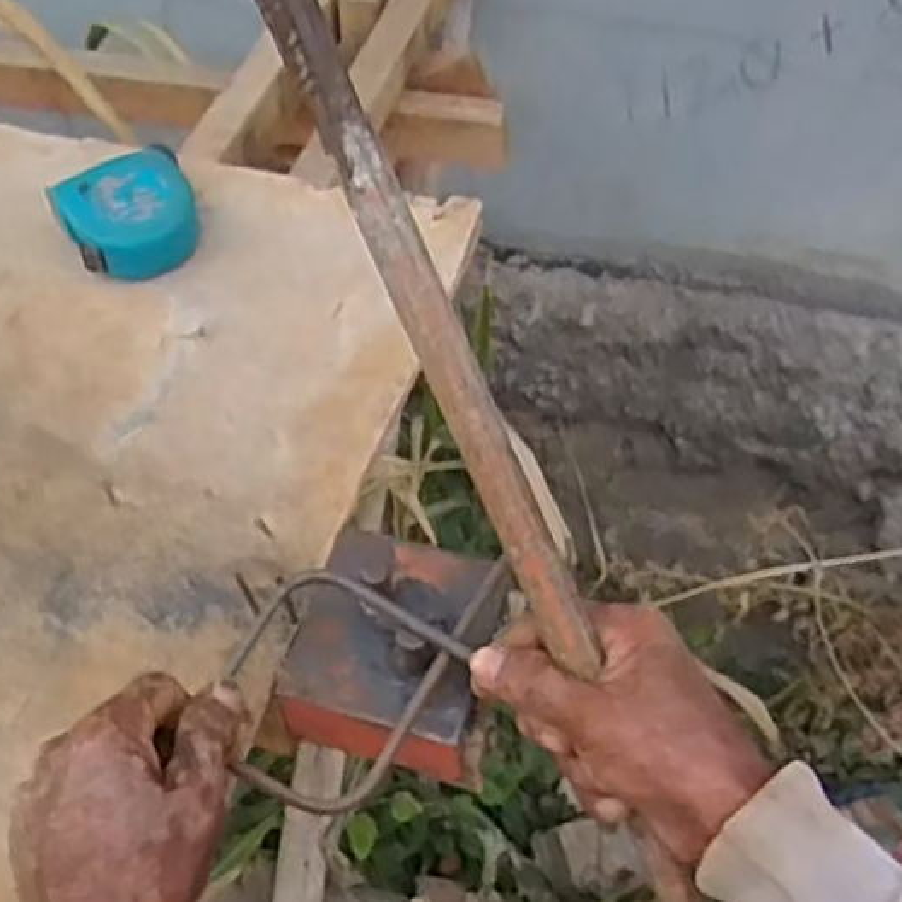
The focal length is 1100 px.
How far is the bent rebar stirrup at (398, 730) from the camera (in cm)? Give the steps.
Edges: (498, 562), (318, 819)
Real size ≈ 14.3 cm
Size in the image = √((498 - 318)² + (819 - 562)²) = 314 px
Distance = focal length · real size / size in the image = 1100 · 14.3 / 314 = 50.1 cm
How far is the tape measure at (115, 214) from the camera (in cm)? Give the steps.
Edges: (70, 241), (191, 185)
Real size ≈ 8.3 cm
Size in the image = √((191 - 70)² + (241 - 185)²) = 133 px
Distance = focal length · real size / size in the image = 1100 · 8.3 / 133 = 68.6 cm
